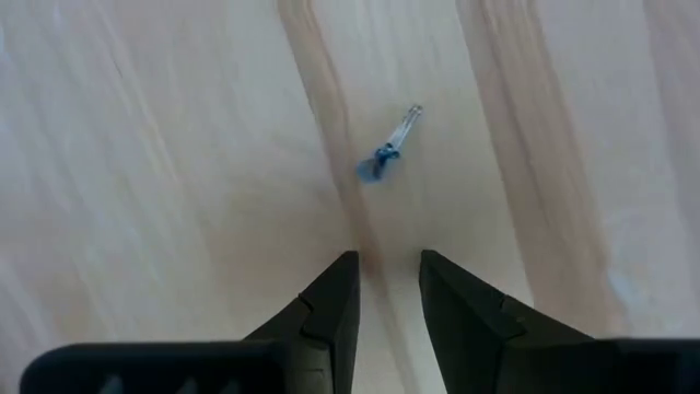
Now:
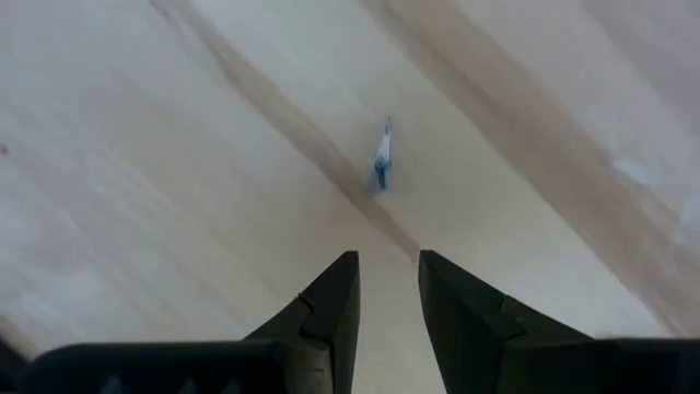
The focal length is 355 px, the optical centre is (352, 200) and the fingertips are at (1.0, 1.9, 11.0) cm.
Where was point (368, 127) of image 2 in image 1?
[390, 107]
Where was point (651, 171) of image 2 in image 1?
[637, 295]
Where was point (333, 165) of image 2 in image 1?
[334, 135]
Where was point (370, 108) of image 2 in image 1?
[404, 90]
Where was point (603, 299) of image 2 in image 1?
out of view
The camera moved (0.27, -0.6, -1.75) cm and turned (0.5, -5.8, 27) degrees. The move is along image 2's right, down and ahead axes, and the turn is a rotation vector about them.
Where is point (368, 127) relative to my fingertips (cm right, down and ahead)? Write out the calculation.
Same point in image 1: (390, 107)
Lens distortion: small
Without the rotation = (390, 107) rotated by (-0.5, 5.8, -27) degrees = (379, 94)
Disparity in y = 94 − 127 = -33 px
Pixels from centre = 94 − 200 = -106 px
Depth = (focal length × move down − pixels from centre × move ahead) ÷ disparity = (355 × (-0.6) − (-106) × (-1.75)) ÷ (-33) = (-213 − 185.5) ÷ (-33) = -398.5 ÷ (-33) = 12.1 cm
Right of the camera = (x − centre x) × depth ÷ focal length = (368 − 352) × 12.1 ÷ 355 = 0.5 cm
Down from the camera = (y − centre y) × depth ÷ focal length = (127 − 200) × 12.1 ÷ 355 = -2.5 cm
From the fingertips = (right, down, depth) − fingertips = (0.5, -2.5, 12.1) − (1.0, 1.9, 11.0) = (-0.5, -4.4, 1.1) cm
If I closed now, would that point be between the fingertips? no
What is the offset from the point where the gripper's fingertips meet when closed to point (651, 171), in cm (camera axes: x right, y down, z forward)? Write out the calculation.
Same point in image 1: (637, 295)
Lens distortion: small
Without the rotation = (637, 295) rotated by (-0.5, 5.8, -27) degrees = (716, 145)
Disparity in x = 716 − 651 = 65 px
Pixels from centre = 716 − 352 = 364 px
Depth = (focal length × move right − pixels from centre × move ahead) ÷ disparity = (355 × 0.27 − 364 × (-1.75)) ÷ 65 = (95.85 − (-637)) ÷ 65 = 732.85 ÷ 65 = 11.3 cm
Right of the camera = (x − centre x) × depth ÷ focal length = (651 − 352) × 11.3 ÷ 355 = 9.5 cm
Down from the camera = (y − centre y) × depth ÷ focal length = (171 − 200) × 11.3 ÷ 355 = -0.9 cm
From the fingertips = (right, down, depth) − fingertips = (9.5, -0.9, 11.3) − (1.0, 1.9, 11.0) = (8.5, -2.8, 0.3) cm
If I closed now, would that point be between the fingertips? no
